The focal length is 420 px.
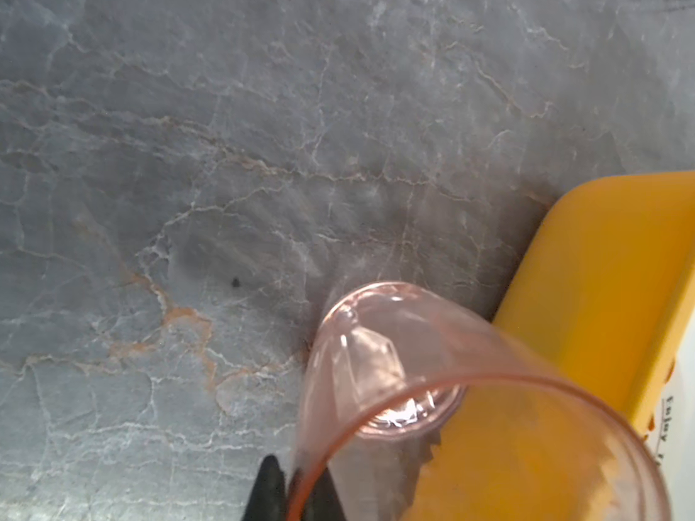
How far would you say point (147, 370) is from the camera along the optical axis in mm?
123

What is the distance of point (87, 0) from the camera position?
9.8 centimetres

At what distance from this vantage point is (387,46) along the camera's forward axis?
15.3 cm

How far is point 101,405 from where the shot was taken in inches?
4.62

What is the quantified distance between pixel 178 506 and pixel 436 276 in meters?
0.12

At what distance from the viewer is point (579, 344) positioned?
159 mm

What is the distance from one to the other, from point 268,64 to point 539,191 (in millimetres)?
147

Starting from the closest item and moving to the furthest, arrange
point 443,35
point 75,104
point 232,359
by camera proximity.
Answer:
point 75,104 → point 232,359 → point 443,35

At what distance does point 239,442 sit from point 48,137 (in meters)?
0.11

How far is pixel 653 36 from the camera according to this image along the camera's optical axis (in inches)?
10.01

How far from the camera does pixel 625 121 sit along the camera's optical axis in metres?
0.25

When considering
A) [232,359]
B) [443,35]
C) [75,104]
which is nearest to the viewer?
[75,104]

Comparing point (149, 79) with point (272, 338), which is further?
point (272, 338)

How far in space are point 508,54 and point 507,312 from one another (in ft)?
0.34

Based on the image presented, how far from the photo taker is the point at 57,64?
97 millimetres

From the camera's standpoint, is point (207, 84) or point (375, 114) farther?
point (375, 114)

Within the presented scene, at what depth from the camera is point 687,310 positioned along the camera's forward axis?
14.3 cm

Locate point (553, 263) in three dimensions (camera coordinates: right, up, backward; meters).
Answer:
(0.082, 0.000, -0.186)

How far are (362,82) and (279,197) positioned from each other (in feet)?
0.17

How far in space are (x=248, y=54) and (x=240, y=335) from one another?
85 millimetres

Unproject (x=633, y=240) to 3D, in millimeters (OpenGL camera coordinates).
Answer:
(99, 7, -164)

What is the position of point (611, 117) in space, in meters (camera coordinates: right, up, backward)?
(0.138, 0.072, -0.241)

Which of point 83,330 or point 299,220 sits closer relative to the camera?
point 83,330
